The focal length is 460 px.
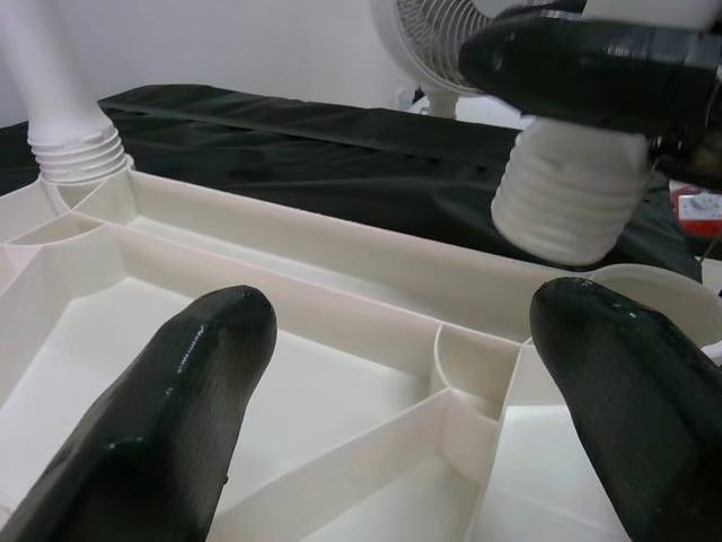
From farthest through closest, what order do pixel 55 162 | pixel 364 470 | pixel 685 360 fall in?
1. pixel 55 162
2. pixel 364 470
3. pixel 685 360

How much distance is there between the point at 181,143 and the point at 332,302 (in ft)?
0.917

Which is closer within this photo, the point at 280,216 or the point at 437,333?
the point at 437,333

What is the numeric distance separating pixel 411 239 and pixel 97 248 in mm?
157

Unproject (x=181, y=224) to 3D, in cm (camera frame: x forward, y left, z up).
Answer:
(27.9, 11.5, 2.7)

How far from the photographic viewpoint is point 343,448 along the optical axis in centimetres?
12.9

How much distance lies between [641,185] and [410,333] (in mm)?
111

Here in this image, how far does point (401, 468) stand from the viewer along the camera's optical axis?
0.149 m

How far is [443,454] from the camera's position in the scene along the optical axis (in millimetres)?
155

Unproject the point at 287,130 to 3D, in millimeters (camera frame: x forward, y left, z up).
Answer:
(433, 76, 130)

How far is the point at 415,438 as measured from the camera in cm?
14.6

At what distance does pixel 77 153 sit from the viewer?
0.862 feet

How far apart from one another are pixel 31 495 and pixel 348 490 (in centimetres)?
9.7

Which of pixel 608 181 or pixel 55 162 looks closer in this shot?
pixel 608 181

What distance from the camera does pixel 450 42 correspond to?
1.841 feet

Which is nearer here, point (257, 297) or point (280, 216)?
point (257, 297)

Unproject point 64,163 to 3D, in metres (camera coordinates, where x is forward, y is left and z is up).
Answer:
(0.260, 0.174, 0.060)

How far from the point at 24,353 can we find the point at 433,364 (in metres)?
0.169

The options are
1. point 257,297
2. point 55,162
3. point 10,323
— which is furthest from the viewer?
point 55,162

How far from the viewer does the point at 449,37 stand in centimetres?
56.0

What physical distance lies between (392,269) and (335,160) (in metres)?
0.176

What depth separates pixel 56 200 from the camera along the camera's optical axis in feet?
0.835

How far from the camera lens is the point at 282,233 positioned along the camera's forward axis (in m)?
0.248
